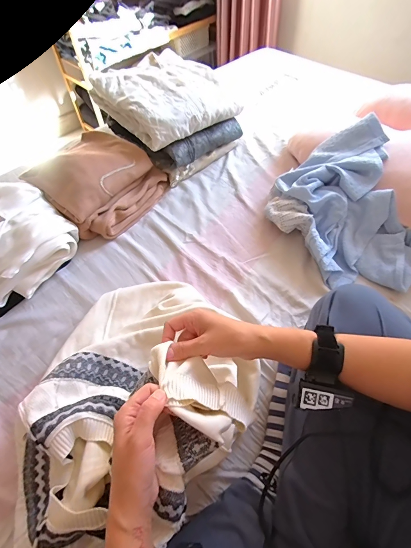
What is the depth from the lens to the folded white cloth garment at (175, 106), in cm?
78.9
